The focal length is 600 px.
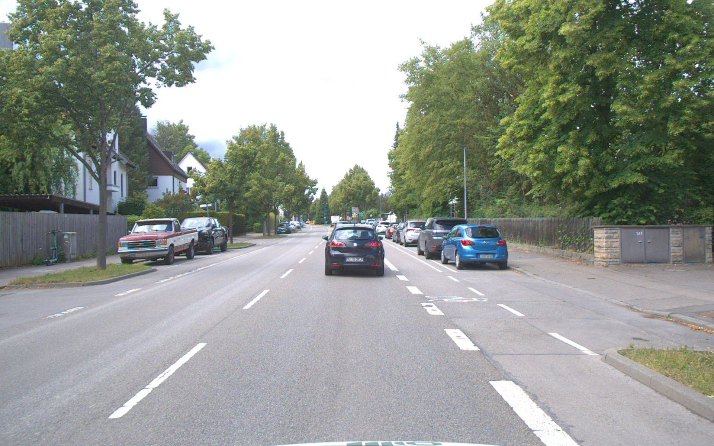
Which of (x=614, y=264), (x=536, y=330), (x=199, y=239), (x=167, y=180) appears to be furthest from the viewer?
(x=167, y=180)

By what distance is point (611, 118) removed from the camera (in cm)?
2037

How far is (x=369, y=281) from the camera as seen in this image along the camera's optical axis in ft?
51.9

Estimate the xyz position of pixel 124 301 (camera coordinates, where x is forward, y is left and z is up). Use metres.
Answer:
(12.23, 4.85, -1.60)

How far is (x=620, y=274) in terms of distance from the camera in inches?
634

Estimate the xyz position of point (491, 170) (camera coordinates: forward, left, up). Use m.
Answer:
(39.79, -8.49, 3.08)

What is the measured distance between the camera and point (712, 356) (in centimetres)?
640

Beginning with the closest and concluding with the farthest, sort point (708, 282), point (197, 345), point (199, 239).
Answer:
point (197, 345) → point (708, 282) → point (199, 239)

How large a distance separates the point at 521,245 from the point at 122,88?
59.0 feet

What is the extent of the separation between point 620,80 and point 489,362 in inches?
549

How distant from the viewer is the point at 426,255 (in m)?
27.1

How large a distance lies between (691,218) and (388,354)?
1623 centimetres

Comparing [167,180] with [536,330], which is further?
[167,180]

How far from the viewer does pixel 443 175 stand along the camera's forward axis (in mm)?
42049

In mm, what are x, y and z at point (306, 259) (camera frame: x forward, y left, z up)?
(24161, 2285, -1552)

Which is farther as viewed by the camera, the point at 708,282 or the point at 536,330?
the point at 708,282

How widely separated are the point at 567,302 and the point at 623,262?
7.60 metres

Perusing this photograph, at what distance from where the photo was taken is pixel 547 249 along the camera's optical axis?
24179 mm

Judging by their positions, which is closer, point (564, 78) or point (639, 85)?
point (639, 85)

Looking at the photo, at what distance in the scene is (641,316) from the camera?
33.2 ft

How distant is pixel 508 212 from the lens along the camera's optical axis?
1314 inches

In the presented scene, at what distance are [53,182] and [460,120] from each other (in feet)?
83.7

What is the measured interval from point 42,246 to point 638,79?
21.8m
